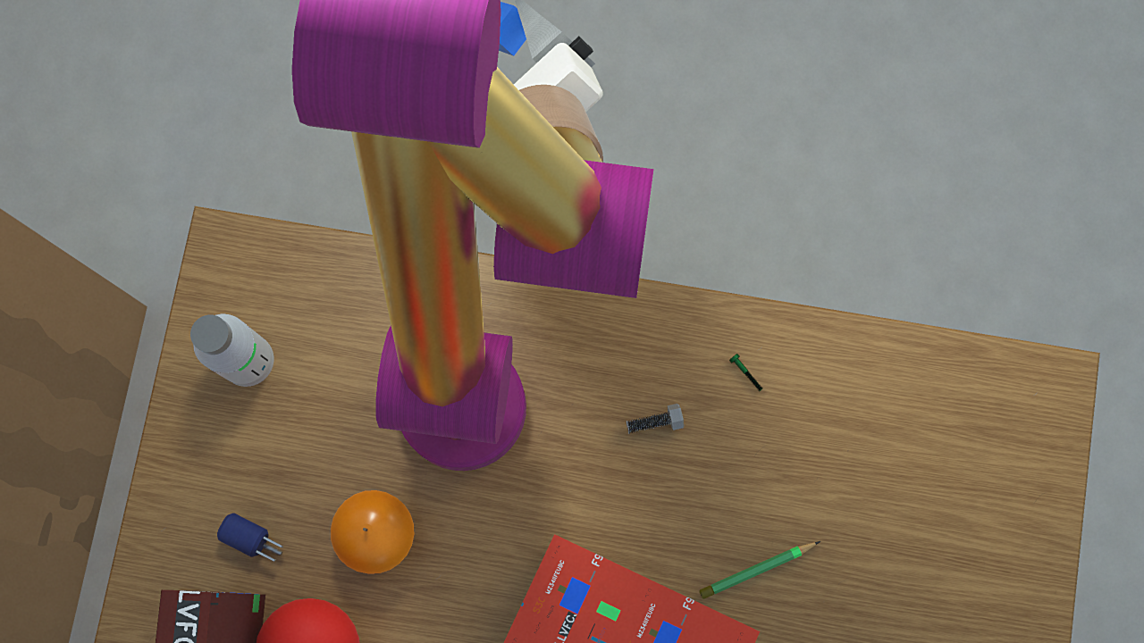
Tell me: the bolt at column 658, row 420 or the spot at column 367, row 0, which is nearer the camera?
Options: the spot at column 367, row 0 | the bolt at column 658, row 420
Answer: the spot at column 367, row 0
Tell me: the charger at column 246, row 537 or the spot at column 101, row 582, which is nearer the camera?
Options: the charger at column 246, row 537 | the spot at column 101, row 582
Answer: the charger at column 246, row 537
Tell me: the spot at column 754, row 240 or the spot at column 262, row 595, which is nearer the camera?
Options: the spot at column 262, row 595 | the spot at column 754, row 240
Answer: the spot at column 262, row 595
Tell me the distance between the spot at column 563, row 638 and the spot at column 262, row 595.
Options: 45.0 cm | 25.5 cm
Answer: 25.5 cm
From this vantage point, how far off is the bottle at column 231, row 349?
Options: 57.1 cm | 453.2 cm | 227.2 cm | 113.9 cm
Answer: 113.9 cm
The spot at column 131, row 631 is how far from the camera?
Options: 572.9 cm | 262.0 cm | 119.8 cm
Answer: 119.8 cm
